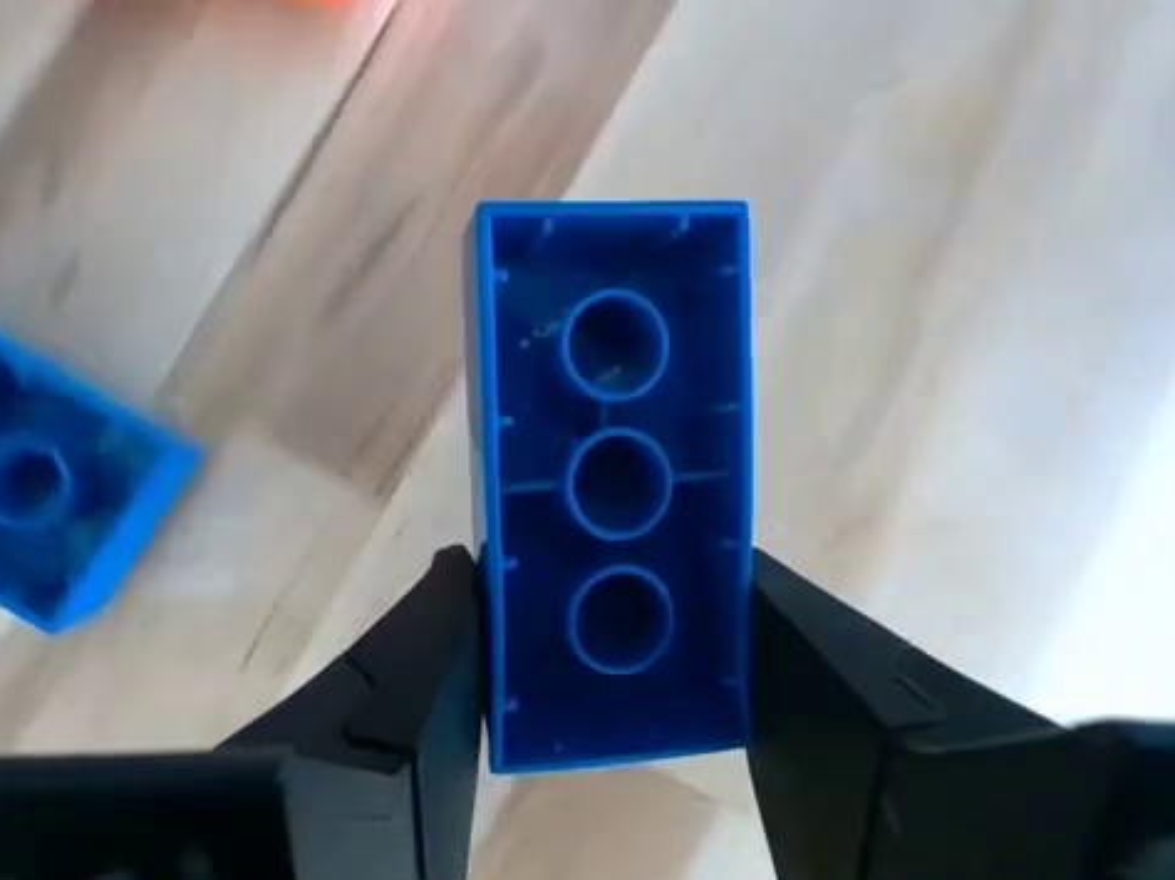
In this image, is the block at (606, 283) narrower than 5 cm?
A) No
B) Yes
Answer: B) Yes
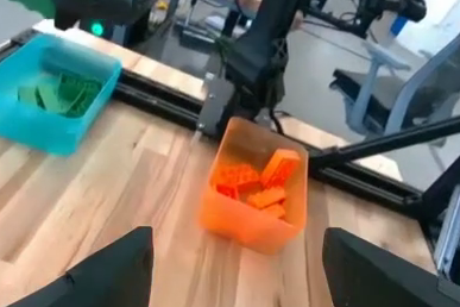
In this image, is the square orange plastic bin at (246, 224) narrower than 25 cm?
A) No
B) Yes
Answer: B) Yes
